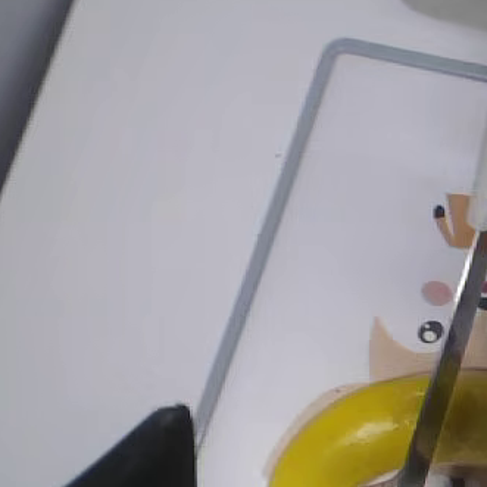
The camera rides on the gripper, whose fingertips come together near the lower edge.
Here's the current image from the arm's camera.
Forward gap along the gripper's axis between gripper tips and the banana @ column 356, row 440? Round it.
roughly 13 centimetres
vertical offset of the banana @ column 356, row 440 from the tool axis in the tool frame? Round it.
8 centimetres down
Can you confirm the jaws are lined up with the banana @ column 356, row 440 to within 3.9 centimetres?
no
